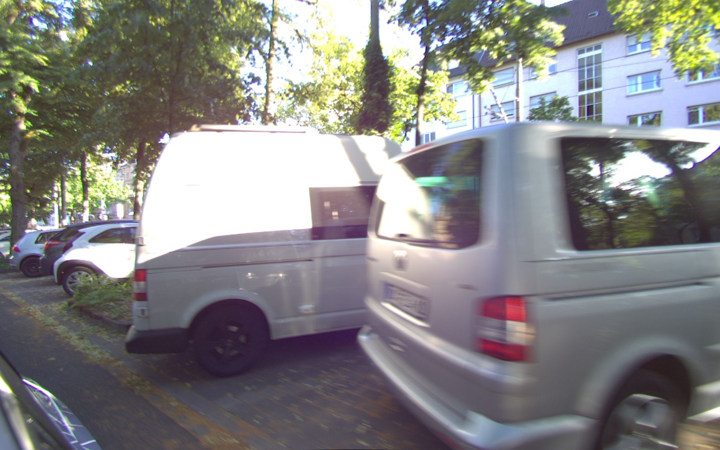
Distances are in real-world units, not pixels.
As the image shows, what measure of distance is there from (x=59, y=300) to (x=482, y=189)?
9.07 meters

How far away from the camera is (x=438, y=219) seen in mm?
2090

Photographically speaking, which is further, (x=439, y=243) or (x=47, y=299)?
(x=47, y=299)

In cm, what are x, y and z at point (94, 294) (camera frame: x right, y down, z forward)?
(-489, 129, 704)

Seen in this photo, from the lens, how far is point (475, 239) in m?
1.67

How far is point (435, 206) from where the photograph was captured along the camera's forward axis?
7.10 feet

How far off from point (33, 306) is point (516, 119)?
9153 millimetres

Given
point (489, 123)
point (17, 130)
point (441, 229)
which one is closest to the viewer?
point (489, 123)

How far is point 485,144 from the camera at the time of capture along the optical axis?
1.89 meters

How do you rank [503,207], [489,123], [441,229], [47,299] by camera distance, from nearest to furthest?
[503,207], [489,123], [441,229], [47,299]

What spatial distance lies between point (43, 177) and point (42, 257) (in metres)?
18.3

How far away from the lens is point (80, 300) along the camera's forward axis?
6738 millimetres

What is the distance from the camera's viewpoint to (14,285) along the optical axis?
10.3 meters

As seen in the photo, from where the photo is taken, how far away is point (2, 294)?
892cm

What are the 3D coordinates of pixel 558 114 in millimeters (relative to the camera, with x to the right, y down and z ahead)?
(962, -499, 1768)

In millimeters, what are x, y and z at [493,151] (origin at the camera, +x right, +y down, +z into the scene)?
(655, -330, 1759)

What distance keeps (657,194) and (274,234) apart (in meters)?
3.01

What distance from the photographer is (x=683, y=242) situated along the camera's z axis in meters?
1.80

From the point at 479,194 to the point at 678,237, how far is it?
3.35ft

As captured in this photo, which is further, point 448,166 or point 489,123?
point 448,166

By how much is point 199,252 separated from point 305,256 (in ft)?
3.31

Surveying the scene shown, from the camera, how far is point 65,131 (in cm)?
1710

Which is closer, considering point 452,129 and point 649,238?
point 649,238
